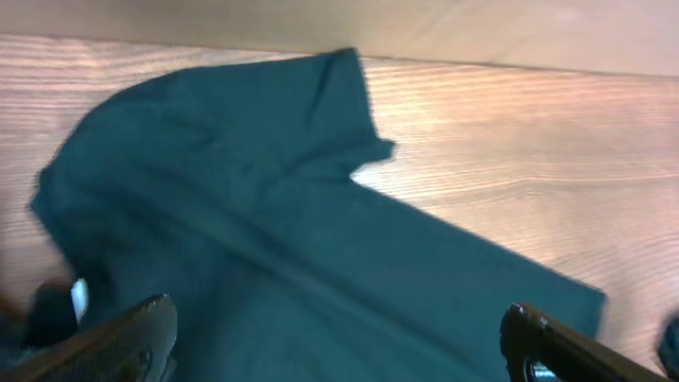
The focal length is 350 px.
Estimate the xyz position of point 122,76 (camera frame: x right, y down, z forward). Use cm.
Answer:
(-19.2, -10.1, 30.0)

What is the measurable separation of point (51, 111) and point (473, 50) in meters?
0.417

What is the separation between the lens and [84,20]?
0.855 ft

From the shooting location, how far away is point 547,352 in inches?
2.93

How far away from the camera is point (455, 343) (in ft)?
1.244

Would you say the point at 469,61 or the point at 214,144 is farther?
the point at 469,61

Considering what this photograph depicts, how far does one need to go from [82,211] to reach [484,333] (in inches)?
16.46

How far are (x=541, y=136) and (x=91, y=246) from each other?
1.728 feet

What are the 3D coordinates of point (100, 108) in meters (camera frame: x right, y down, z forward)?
(-0.199, -0.069, 0.282)

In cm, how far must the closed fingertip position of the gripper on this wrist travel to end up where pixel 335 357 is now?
26.8

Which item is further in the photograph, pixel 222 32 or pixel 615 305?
pixel 615 305

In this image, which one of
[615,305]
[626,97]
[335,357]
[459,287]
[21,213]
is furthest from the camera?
[626,97]

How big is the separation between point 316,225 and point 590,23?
0.354m

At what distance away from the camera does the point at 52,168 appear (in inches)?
10.55

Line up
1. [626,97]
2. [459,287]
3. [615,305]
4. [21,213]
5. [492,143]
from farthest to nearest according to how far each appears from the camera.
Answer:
[626,97]
[615,305]
[492,143]
[459,287]
[21,213]

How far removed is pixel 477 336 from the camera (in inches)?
15.36

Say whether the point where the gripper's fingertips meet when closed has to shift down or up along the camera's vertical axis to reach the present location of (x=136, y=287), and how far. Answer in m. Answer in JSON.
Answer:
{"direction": "down", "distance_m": 0.045}

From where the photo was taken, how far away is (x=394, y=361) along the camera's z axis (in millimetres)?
351

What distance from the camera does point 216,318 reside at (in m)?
0.299

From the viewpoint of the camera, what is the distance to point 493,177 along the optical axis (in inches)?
16.89

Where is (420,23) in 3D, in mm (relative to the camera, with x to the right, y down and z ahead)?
(75, -157, 321)

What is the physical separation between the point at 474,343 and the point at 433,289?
8.2 centimetres

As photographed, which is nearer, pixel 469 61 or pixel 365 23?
pixel 365 23

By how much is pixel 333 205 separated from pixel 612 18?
346 millimetres

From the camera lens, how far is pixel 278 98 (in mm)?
344

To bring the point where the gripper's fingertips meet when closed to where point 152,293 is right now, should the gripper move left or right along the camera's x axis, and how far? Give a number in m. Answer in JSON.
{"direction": "left", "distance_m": 0.157}

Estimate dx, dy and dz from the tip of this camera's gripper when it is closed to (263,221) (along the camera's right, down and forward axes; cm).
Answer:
(-7.2, -0.6, 23.0)
